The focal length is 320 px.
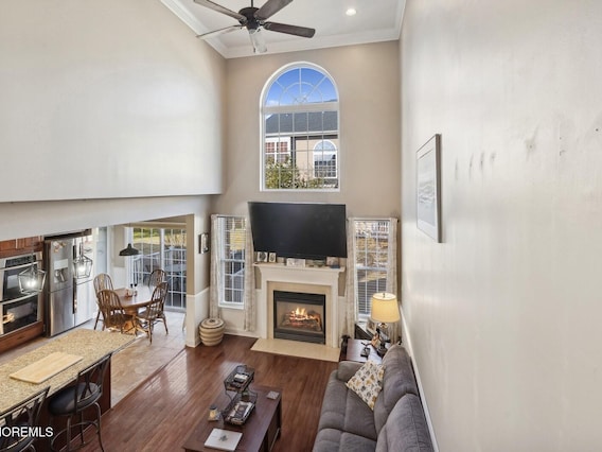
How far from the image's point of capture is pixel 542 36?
2.88ft

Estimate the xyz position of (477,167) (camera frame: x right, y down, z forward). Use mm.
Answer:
(748, -251, 1398)

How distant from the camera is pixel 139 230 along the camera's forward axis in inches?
309

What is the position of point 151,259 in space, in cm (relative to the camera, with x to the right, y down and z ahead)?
(-376, 83, 788)

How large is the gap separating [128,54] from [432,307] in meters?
4.04

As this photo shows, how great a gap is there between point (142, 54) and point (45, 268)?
4.86 meters

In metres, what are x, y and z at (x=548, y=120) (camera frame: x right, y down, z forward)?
(0.63, -0.27, 0.84)

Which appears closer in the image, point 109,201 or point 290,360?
point 109,201

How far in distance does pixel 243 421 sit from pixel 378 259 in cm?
346

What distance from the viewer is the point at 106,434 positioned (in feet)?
11.8

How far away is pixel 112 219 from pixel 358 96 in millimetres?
4334

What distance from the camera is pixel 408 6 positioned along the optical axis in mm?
3927

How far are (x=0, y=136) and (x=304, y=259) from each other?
4470mm

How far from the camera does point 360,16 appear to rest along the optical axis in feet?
16.3

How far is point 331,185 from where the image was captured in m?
5.93

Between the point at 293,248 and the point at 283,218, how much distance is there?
0.58m

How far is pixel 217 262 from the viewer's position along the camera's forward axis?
621 cm

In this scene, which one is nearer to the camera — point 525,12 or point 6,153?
point 525,12

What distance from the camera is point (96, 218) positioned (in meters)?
3.39

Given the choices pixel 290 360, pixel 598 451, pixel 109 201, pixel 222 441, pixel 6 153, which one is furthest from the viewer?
pixel 290 360

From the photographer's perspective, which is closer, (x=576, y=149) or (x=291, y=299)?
(x=576, y=149)

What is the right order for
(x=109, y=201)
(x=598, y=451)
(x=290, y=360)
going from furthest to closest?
(x=290, y=360)
(x=109, y=201)
(x=598, y=451)

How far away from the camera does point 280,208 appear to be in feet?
18.6
